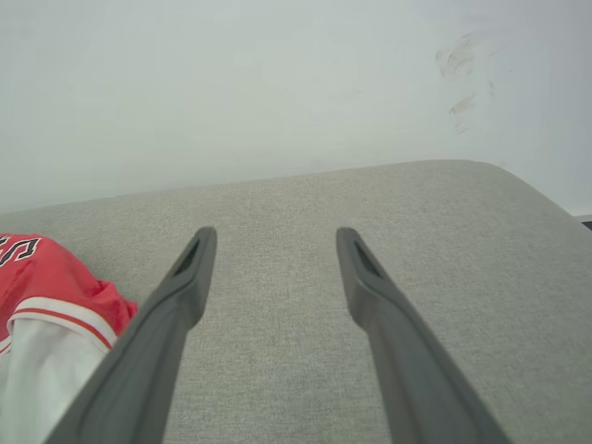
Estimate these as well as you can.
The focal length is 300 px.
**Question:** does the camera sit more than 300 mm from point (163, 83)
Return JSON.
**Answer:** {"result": true}

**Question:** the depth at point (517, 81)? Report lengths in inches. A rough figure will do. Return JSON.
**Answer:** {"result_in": 22}

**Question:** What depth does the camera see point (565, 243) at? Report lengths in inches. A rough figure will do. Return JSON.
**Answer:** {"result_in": 12}

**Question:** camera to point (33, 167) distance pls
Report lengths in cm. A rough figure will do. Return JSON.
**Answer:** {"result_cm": 58}

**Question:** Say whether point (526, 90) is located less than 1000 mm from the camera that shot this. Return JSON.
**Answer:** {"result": true}

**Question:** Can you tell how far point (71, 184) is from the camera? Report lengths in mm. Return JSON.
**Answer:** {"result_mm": 609}

